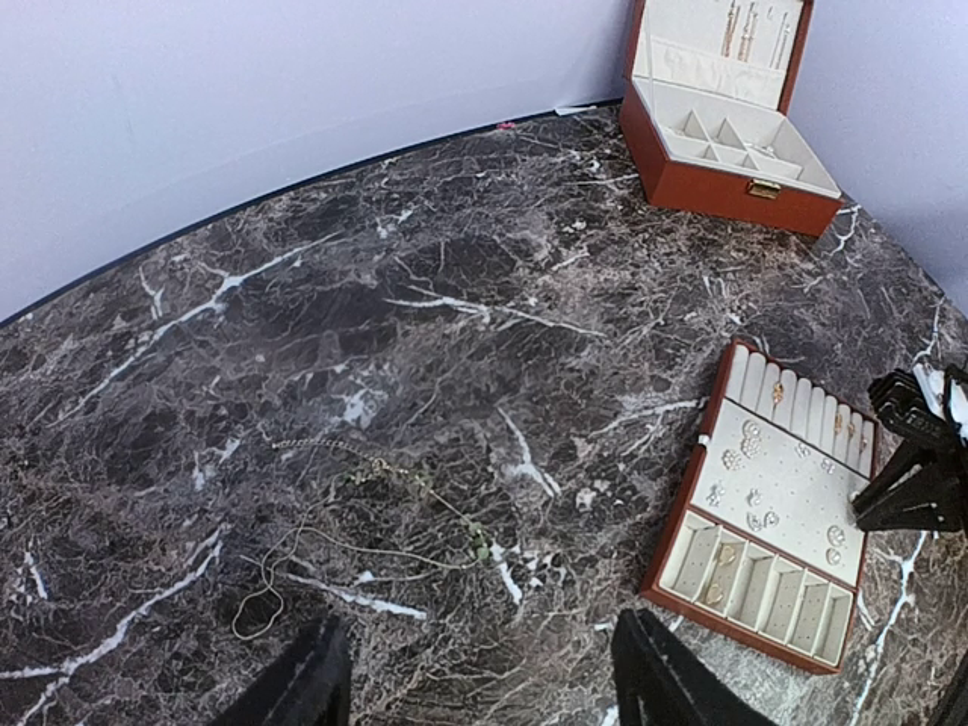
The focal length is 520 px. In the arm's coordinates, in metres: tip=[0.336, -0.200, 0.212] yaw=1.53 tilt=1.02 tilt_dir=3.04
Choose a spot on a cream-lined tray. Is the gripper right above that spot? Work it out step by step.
Cream-lined tray: pixel (758, 560)
Going straight down, the gripper lands at: (445, 665)
Error right in the picture ≈ 0.201 m
Error up in the picture ≈ 0.048 m
Picture right, in the arm's axes = (cos(yaw), sin(yaw)) = (cos(1.53), sin(1.53)) = (0.041, 0.999)
Picture up, in the arm's axes = (-sin(yaw), cos(yaw)) = (-0.999, 0.041)
Move = error right × picture right + error up × picture up = 0.201 × (0.041, 0.999) + 0.048 × (-0.999, 0.041) = (-0.040, 0.203) m
Target = tip + move = (0.336, -0.200) + (-0.040, 0.203) = (0.296, 0.003) m
Distance to move = √((-0.040)² + 0.203²) = 0.207 m
Lined up (within 0.02 m)? 0.207 ≥ 0.02, so no
